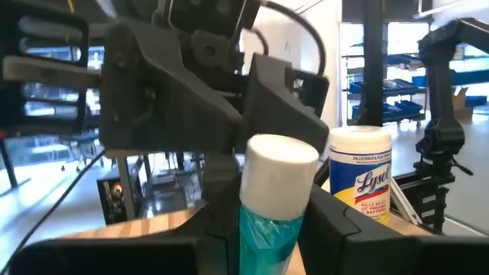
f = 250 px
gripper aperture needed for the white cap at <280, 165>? Roughly 2.2 cm.
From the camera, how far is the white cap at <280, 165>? Roughly 7.4 cm.
